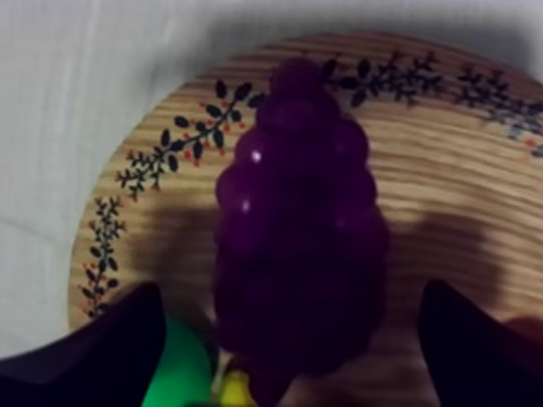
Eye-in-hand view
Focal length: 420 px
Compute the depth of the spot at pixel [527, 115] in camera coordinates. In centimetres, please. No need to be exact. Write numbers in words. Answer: fourteen centimetres
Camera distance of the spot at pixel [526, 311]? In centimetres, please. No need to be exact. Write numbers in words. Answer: fifteen centimetres
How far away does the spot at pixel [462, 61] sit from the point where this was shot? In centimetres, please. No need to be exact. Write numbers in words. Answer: fourteen centimetres
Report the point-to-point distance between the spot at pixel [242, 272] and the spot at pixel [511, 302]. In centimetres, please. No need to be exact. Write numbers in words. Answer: eleven centimetres
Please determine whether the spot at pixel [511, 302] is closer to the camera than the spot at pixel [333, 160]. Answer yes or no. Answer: no
